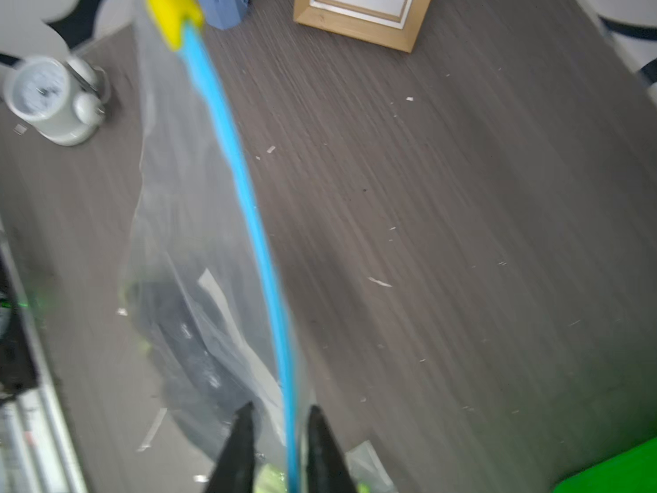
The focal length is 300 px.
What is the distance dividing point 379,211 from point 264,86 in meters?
0.20

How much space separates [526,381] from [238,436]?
32.8 cm

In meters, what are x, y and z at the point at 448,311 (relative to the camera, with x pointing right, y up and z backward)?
(0.118, -0.062, -0.322)

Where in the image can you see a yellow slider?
[171,9]

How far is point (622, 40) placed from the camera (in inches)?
14.58

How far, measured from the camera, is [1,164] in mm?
330

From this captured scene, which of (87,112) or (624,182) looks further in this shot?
(624,182)

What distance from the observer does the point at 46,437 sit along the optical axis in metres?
0.29

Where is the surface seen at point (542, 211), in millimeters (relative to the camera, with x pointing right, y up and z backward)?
(215, 33, -339)

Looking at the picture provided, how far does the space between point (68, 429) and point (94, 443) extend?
0.114 ft

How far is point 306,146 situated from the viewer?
0.34 metres

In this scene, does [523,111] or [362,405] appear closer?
[362,405]

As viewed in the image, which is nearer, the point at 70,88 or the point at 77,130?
the point at 70,88

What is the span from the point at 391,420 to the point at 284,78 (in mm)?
369

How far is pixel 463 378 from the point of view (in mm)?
313

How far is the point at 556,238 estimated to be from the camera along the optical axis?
0.34 meters

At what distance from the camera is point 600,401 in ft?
1.03

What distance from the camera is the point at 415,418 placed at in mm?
306
